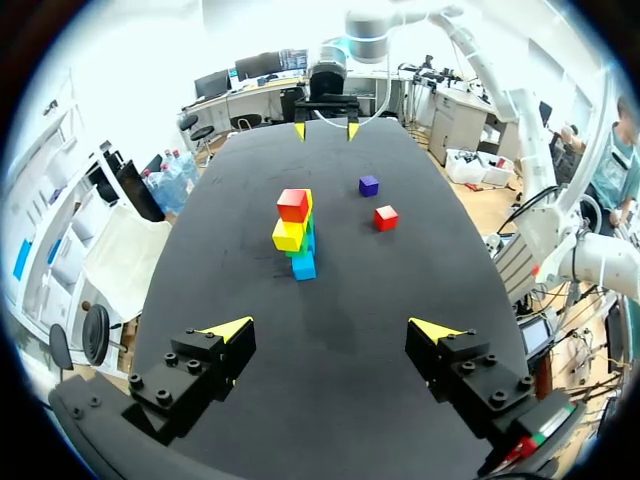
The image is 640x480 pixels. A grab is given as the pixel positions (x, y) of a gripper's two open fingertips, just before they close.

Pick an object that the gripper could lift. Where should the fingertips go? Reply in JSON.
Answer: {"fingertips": [[355, 192], [380, 187]]}

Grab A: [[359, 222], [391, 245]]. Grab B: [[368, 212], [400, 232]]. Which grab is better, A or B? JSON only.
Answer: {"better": "B", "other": "misses"}

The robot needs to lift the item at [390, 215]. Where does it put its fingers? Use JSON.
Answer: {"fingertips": [[364, 214], [405, 228]]}

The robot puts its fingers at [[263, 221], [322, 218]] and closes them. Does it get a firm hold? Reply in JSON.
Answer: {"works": true}

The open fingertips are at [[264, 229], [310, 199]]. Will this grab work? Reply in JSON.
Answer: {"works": true}

